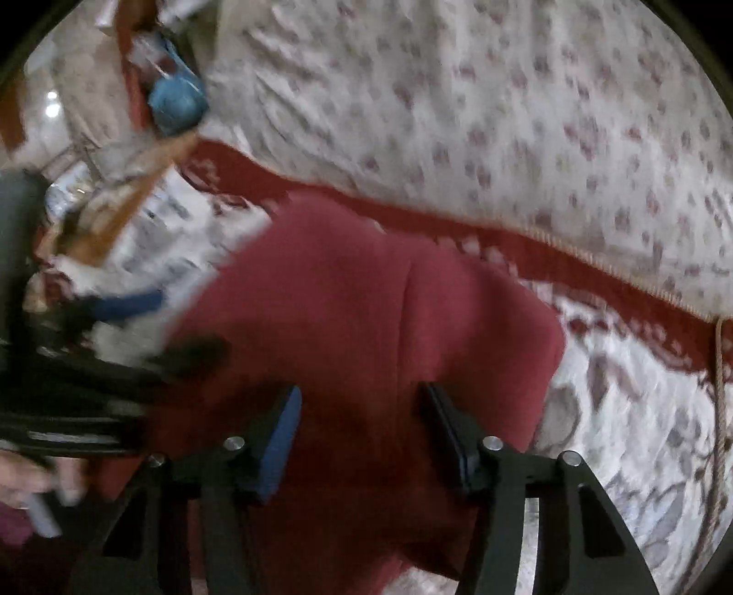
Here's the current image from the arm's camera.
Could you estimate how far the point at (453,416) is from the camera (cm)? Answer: 8.8
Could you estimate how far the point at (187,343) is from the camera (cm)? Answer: 10.8
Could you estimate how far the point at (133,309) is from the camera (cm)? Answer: 15.2
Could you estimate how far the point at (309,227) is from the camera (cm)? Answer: 16.7
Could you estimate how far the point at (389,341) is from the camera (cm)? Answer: 12.1
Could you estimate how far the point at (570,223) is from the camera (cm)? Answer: 26.3
